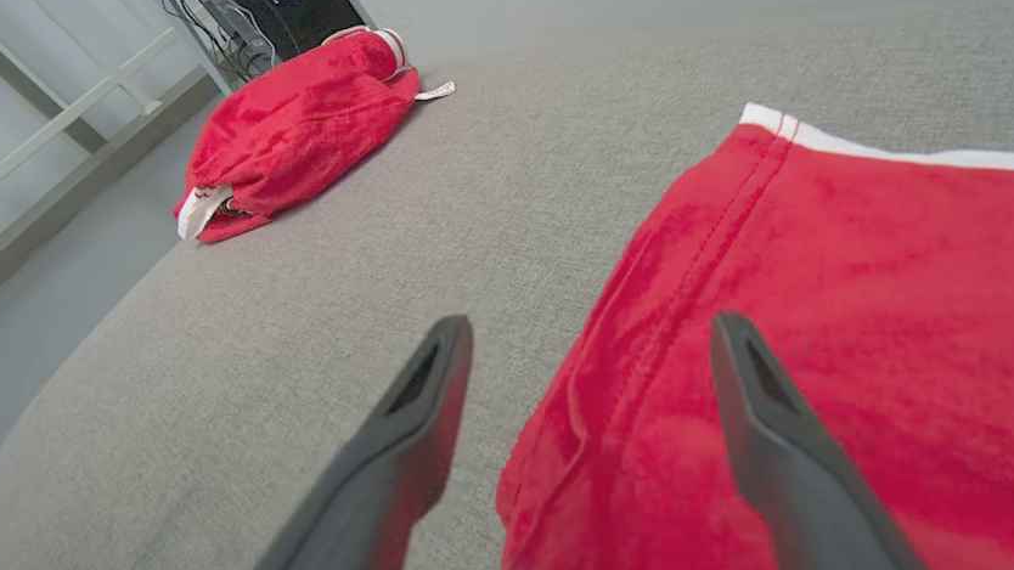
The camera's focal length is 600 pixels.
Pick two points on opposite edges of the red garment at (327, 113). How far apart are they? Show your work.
True size ≈ 18.8 cm
Edge pixels: (186, 194), (406, 68)
Size in pixels = sqrt((406 - 186)^2 + (194 - 68)^2) = 254 px
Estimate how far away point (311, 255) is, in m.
0.344
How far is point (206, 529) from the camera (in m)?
0.239
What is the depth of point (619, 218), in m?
0.250
